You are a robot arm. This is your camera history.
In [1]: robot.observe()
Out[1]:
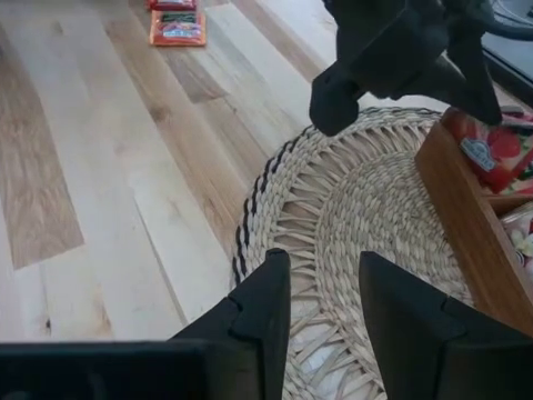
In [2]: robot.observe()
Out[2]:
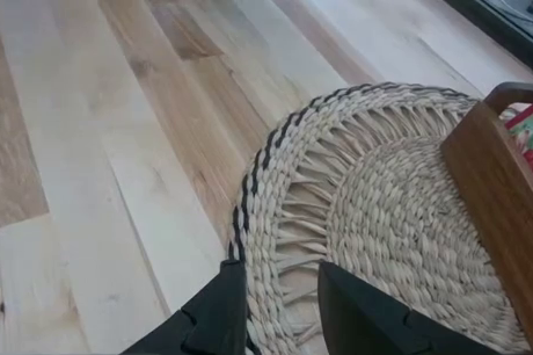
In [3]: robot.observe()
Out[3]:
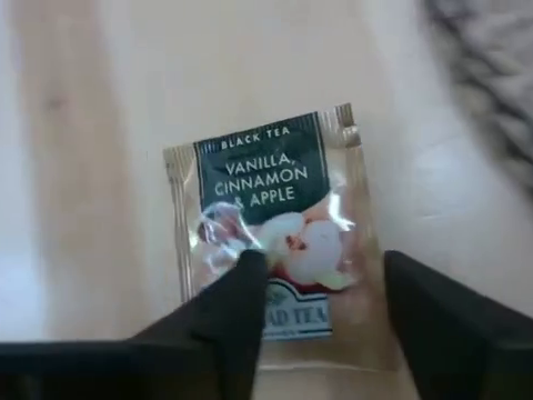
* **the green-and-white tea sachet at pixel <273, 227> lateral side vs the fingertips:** Left
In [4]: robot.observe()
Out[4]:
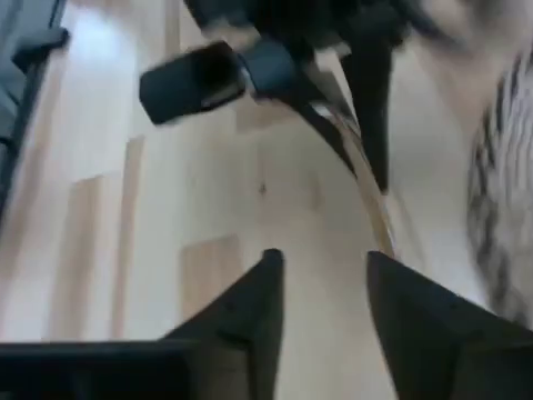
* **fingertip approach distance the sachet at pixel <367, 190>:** 7.9 centimeters
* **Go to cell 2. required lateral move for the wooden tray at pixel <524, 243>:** Right
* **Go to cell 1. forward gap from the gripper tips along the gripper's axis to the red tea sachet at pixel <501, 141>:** 17.3 centimeters
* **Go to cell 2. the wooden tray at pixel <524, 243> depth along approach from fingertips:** 10.6 centimeters
